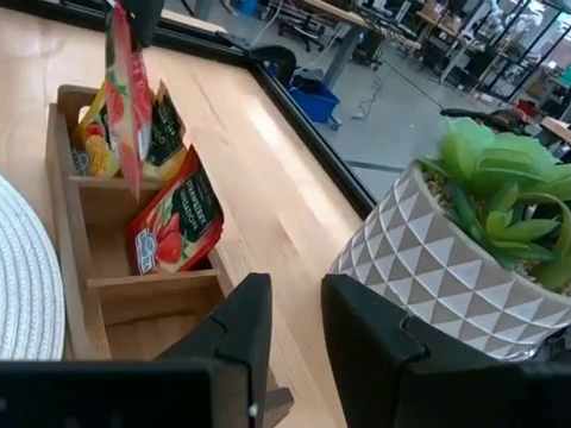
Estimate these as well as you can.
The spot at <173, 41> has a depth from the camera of 0.541 m.
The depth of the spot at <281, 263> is 0.317 m.
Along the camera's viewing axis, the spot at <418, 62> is 4.793 m out.
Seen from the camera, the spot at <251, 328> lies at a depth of 0.068 m.
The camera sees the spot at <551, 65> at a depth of 4.099 m.
